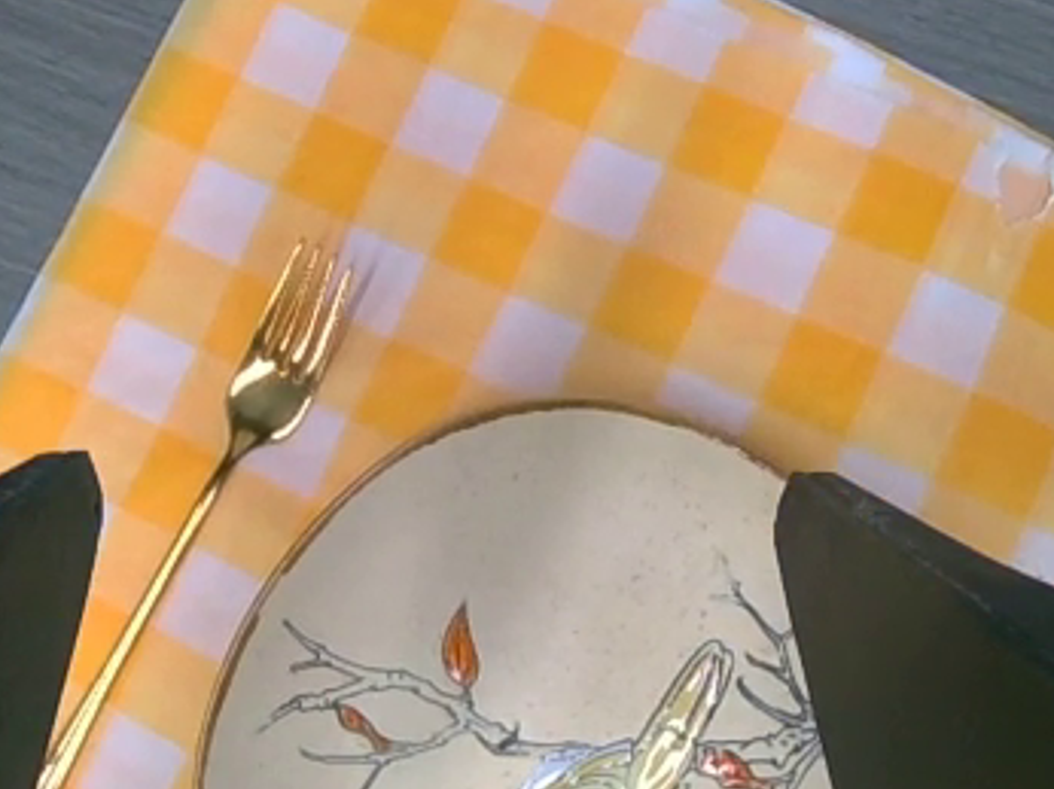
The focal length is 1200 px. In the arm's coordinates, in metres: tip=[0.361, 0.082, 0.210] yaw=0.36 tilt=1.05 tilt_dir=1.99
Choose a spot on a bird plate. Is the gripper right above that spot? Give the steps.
Bird plate: pixel (540, 626)
Going straight down, the gripper lands at: (516, 530)
Error right in the picture ≈ 0.007 m
Error up in the picture ≈ -0.025 m
Picture right, in the arm's axes = (cos(yaw), sin(yaw)) = (cos(0.36), sin(0.36)) = (0.936, 0.352)
Picture up, in the arm's axes = (-sin(yaw), cos(yaw)) = (-0.352, 0.936)
Move = error right × picture right + error up × picture up = 0.007 × (0.936, 0.352) + (-0.025) × (-0.352, 0.936) = (0.015, -0.021) m
Goal = tip + move = (0.361, 0.082) + (0.015, -0.021) = (0.376, 0.061) m
Distance to move = √(0.015² + (-0.021)²) = 0.026 m
Lined up (within 0.02 m)? 0.026 ≥ 0.02, so no
